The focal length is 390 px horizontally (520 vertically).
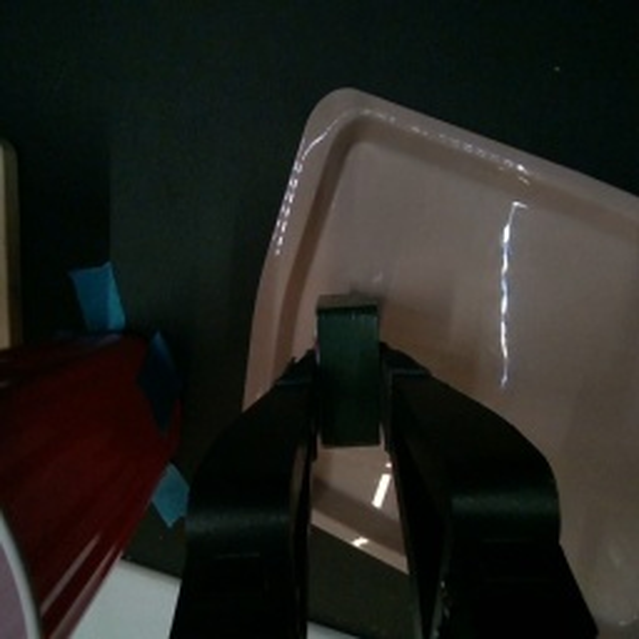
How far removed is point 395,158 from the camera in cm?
15.8

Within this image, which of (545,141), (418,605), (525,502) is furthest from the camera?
(545,141)

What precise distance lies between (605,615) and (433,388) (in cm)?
14.1

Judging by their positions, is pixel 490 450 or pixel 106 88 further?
pixel 106 88

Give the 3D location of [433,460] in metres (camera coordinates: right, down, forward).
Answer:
(0.023, 0.022, 0.082)

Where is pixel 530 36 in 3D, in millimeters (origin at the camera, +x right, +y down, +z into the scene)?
(79, -81, 147)

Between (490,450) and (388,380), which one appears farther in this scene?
(388,380)

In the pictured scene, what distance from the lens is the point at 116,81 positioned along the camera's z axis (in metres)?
0.18

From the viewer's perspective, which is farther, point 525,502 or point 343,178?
point 343,178

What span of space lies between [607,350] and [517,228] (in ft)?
0.17

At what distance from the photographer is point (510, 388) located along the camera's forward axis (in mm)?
162

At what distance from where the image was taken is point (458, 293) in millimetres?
161

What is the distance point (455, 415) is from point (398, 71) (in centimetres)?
11.2

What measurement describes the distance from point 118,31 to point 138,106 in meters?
0.03

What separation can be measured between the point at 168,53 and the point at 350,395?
0.456 feet

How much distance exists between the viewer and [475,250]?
15.8 centimetres

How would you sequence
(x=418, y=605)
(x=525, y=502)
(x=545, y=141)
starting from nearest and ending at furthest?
(x=525, y=502), (x=418, y=605), (x=545, y=141)

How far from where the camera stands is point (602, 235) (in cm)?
14.8

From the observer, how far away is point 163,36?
170mm

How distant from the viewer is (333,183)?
16.3 cm

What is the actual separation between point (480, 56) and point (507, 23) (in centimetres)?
1.3

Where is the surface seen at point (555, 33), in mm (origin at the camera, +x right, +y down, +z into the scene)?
(88, -81, 145)

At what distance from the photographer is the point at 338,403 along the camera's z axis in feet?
0.41
